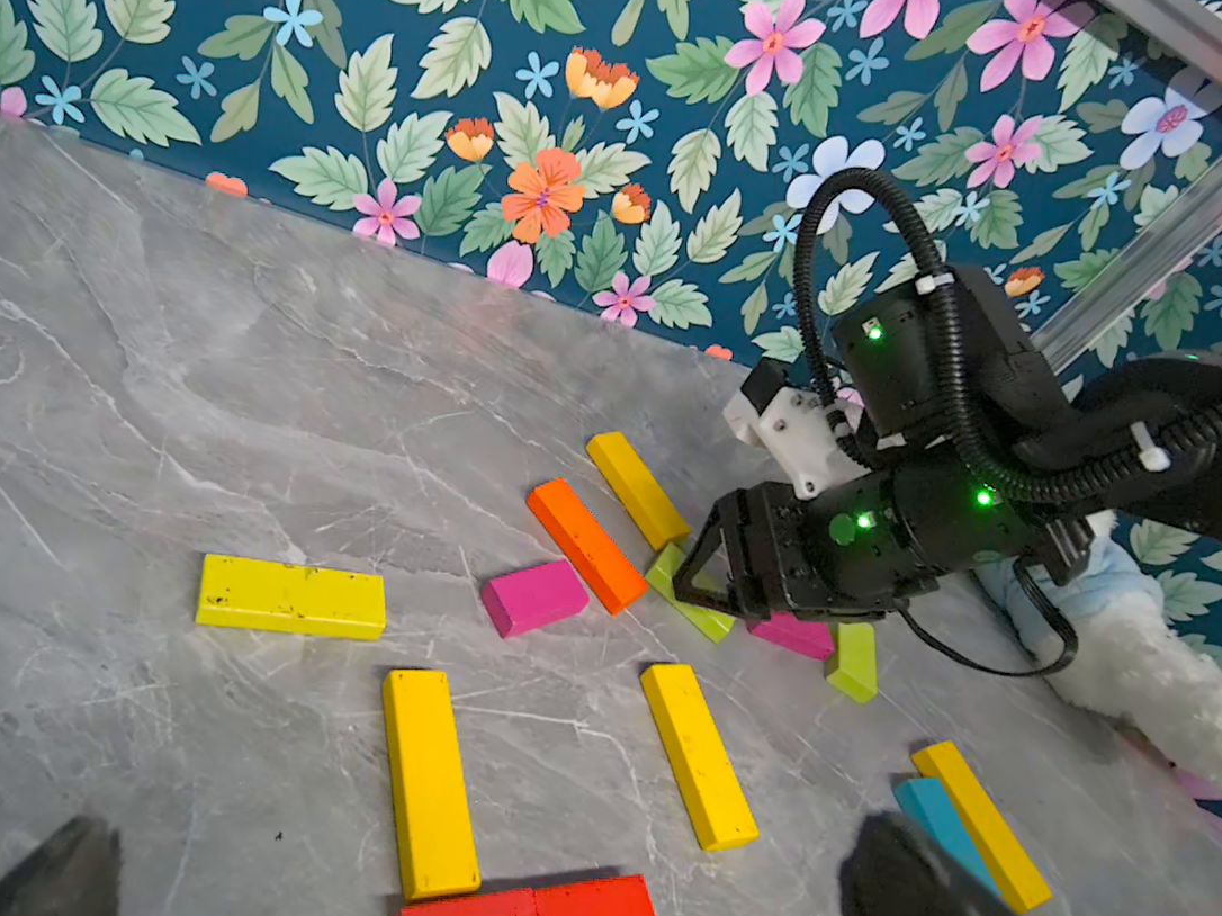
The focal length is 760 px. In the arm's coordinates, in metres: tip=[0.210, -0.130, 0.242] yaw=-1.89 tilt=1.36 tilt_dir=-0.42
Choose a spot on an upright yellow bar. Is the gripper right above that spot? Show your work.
Upright yellow bar: at (434, 783)
Spot straight below the gripper: below the picture
Offset right in the picture ≈ 0.069 m
Offset up in the picture ≈ 0.119 m
Picture right, in the arm's axes = (cos(yaw), sin(yaw)) = (cos(-1.89), sin(-1.89)) = (-0.314, -0.949)
Picture up, in the arm's axes = (-sin(yaw), cos(yaw)) = (0.949, -0.314)
Move = offset right * picture right + offset up * picture up = 0.069 * (-0.314, -0.949) + 0.119 * (0.949, -0.314) = (0.091, -0.103) m
Target = tip + move = (0.210, -0.130) + (0.091, -0.103) = (0.301, -0.233) m
Distance to move = sqrt(0.091^2 + (-0.103)^2) = 0.137 m
Lined up (within 0.02 m)? 0.137 >= 0.02, so no
